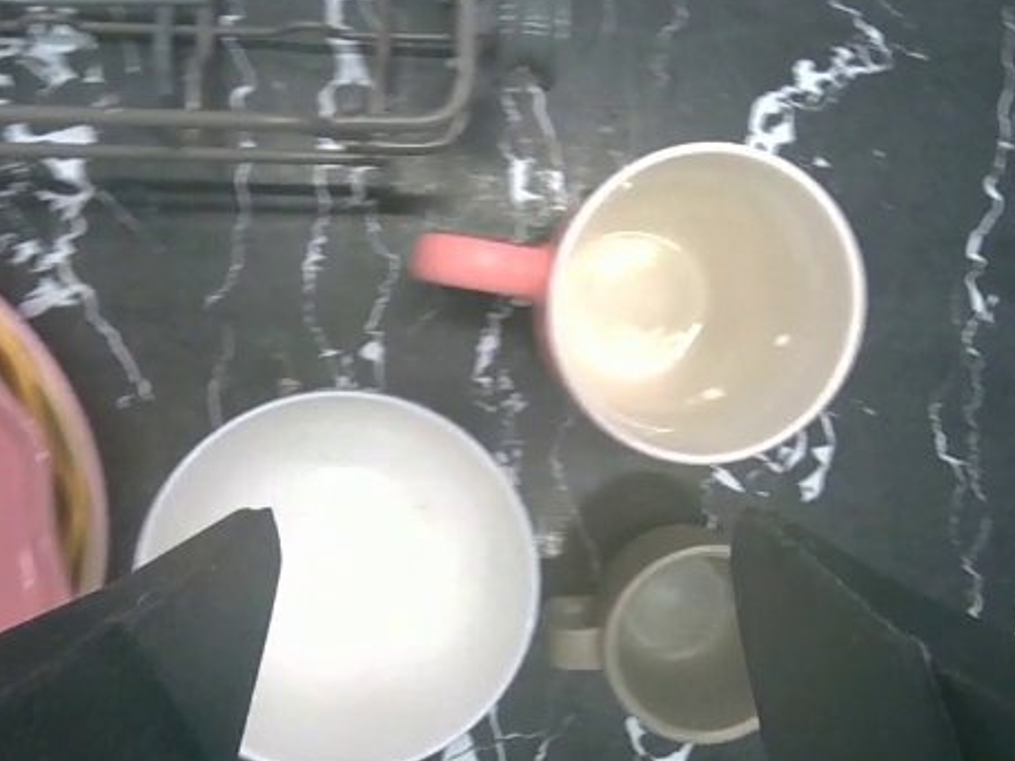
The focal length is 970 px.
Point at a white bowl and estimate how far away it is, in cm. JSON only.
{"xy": [339, 577], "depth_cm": 28.7}
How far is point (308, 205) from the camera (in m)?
0.33
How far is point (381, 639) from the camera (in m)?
0.29
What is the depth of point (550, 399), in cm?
34.9
